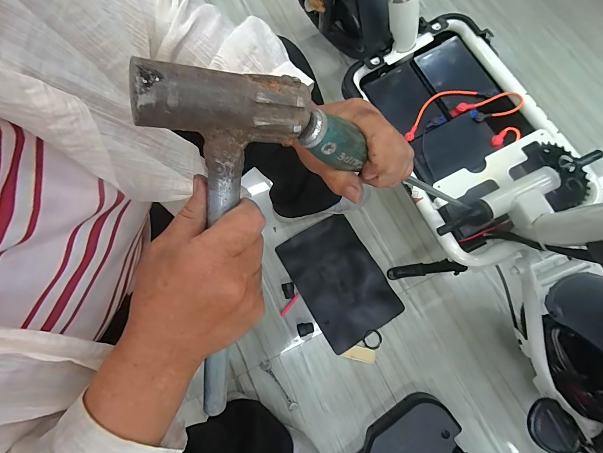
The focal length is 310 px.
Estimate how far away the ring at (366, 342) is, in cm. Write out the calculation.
Opposite edges: (372, 329), (372, 350)
Physical size across the view ≈ 4.8 cm
Size in the image = 350 − 329 = 21 px
Distance = focal length × physical size / size in the image = 310 × 4.8 / 21 = 70.9 cm
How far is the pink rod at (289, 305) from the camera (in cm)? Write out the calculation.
Opposite edges: (298, 294), (280, 315)
Physical size across the view ≈ 6.8 cm
Size in the image = √((298 − 280)² + (315 − 294)²) = 28 px
Distance = focal length × physical size / size in the image = 310 × 6.8 / 28 = 75.3 cm
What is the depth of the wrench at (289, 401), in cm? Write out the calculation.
Opposite edges: (263, 361), (294, 410)
Physical size across the view ≈ 12.9 cm
Size in the image = √((294 − 263)² + (410 − 361)²) = 58 px
Distance = focal length × physical size / size in the image = 310 × 12.9 / 58 = 68.9 cm
